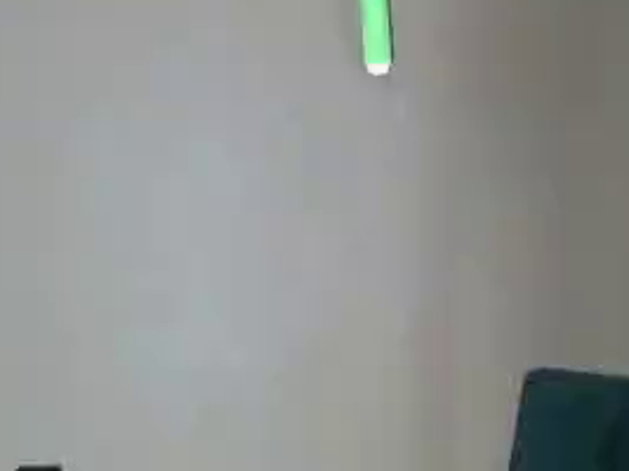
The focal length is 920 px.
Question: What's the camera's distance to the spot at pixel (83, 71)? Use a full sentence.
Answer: The camera's distance to the spot at pixel (83, 71) comes out to 546 mm.

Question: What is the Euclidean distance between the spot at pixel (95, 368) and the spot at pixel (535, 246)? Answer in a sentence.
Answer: The 3D distance between the spot at pixel (95, 368) and the spot at pixel (535, 246) comes to 286 mm.

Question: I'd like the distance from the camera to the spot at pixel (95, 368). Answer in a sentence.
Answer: Seen from the camera, the spot at pixel (95, 368) lies at a depth of 591 mm.

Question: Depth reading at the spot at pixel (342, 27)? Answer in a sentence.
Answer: In camera coordinates, the spot at pixel (342, 27) has a depth of 528 mm.

